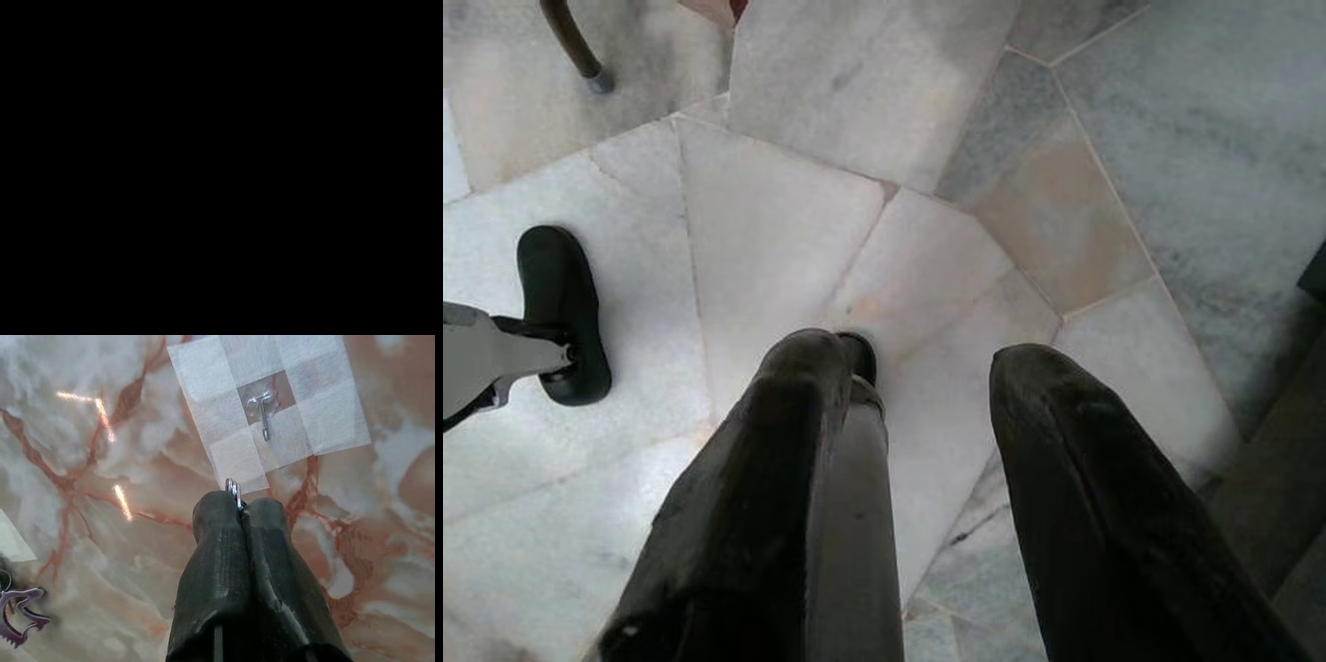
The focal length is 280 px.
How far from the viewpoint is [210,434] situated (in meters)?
0.191

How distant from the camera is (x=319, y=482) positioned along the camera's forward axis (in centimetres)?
18.9

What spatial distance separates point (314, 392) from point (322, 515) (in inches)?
3.33

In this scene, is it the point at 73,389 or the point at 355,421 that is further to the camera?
the point at 73,389

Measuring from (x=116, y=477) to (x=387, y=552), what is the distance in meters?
0.214

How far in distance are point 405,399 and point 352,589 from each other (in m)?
0.141

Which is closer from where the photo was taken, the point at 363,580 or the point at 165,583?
the point at 363,580

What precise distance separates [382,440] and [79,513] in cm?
24.0

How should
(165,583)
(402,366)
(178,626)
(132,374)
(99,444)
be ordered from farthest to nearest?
(165,583) → (99,444) → (132,374) → (402,366) → (178,626)

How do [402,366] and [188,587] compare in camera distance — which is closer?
[188,587]

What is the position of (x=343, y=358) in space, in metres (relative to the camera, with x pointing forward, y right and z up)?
(0.160, 0.072, 0.084)

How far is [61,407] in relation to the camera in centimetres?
20.5

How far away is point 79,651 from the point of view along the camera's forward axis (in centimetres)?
30.8

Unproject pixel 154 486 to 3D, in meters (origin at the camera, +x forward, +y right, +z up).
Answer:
(0.215, -0.052, 0.010)

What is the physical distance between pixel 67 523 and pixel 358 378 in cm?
25.3

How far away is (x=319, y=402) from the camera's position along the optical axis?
0.171 meters

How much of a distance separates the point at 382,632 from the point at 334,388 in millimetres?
197

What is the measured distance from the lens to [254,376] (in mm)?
173

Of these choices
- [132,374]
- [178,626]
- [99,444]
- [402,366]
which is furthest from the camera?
[99,444]

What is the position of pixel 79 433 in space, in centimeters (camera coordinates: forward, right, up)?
(21.0, -11.1, 5.1)

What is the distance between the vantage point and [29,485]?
0.778 ft

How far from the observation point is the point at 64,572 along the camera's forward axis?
26.7 cm

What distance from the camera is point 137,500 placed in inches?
8.75
